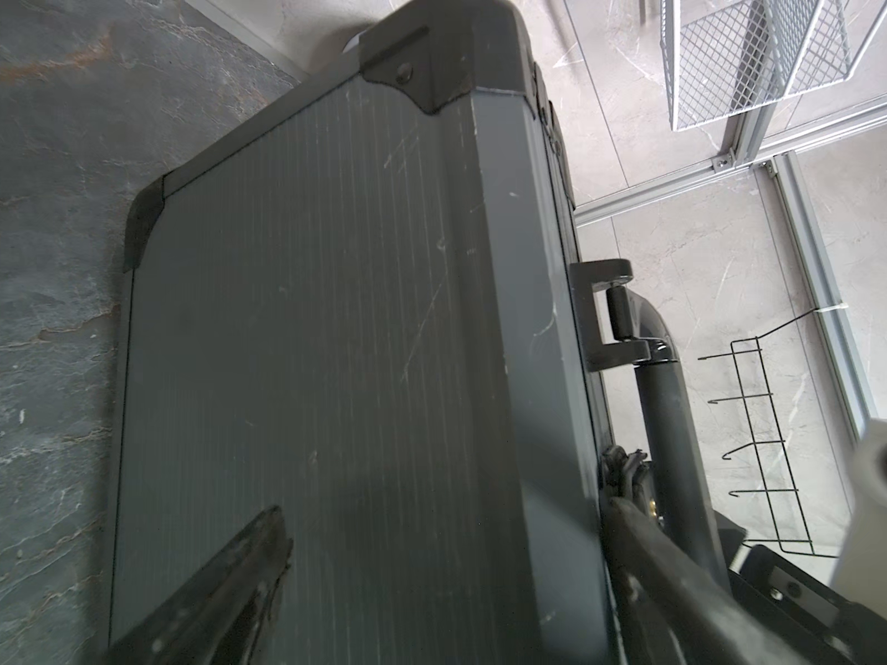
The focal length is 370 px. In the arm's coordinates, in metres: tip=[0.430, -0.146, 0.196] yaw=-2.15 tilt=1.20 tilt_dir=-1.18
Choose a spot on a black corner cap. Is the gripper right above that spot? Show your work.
Black corner cap: pixel (442, 49)
Going straight down, the gripper lands at: (442, 531)
Gap right in the image ~ -0.031 m
Gap up in the image ~ 0.120 m
Image right, in the arm's axes = (cos(yaw), sin(yaw)) = (cos(-2.15), sin(-2.15)) = (-0.547, -0.837)
Image up, in the arm's axes = (-sin(yaw), cos(yaw)) = (0.837, -0.547)
Move = gap right * image right + gap up * image up = -0.031 * (-0.547, -0.837) + 0.120 * (0.837, -0.547) = (0.117, -0.040) m
Target = tip + move = (0.430, -0.146) + (0.117, -0.040) = (0.547, -0.186) m
Distance to move = sqrt(0.117**2 + (-0.040)**2) = 0.124 m
Lined up (within 0.02 m)? 0.124 >= 0.02, so no
